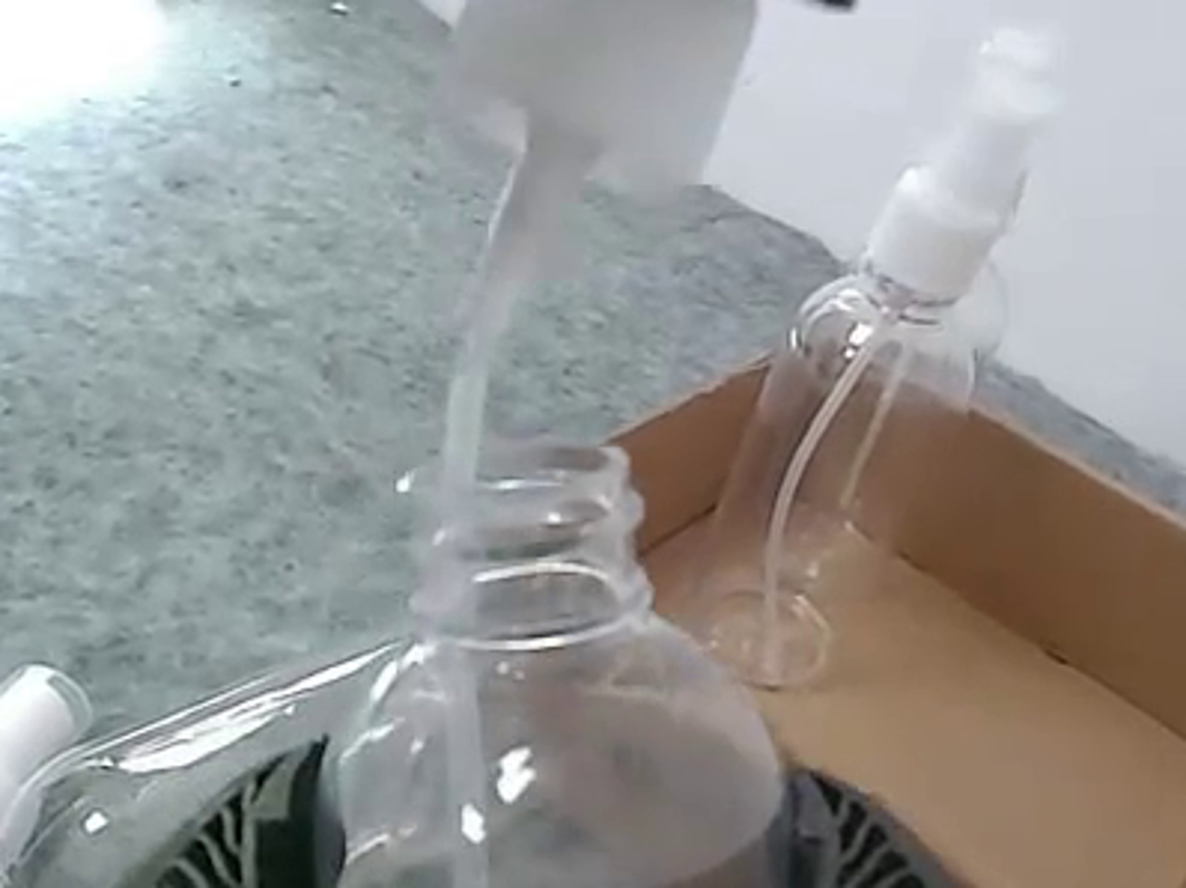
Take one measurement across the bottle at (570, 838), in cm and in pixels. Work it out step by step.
Real size ≈ 4.0 cm
Endpoints: (344, 838), (785, 838)
Size in the image = 785 - 344 = 441 px
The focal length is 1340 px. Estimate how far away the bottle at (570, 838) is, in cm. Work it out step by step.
Distance = focal length · real size / size in the image = 1340 · 4.0 / 441 = 12.2 cm
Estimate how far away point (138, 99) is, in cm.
52.3
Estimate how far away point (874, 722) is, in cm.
34.8
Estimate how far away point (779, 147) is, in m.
0.59
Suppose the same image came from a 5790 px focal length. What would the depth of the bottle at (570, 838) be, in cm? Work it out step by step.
Distance = focal length · real size / size in the image = 5790 · 4.0 / 441 = 52.5 cm
